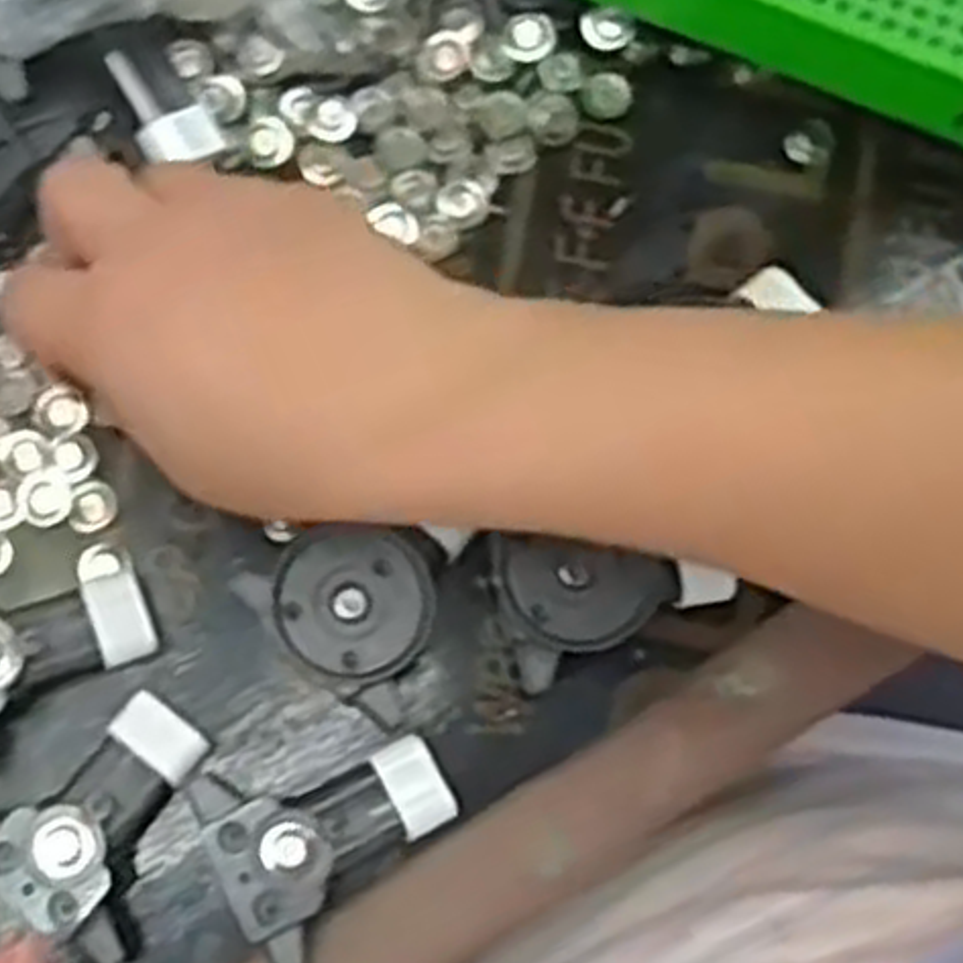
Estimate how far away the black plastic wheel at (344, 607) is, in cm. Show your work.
Edge pixels: (271, 607), (438, 607)
Real size ~ 4.5 cm
Size in pixels = 438 - 271 = 167 px
Focal length ~ 1490 px
Depth = focal length * real size / size in pixels = 1490 * 4.5 / 167 = 40.1 cm
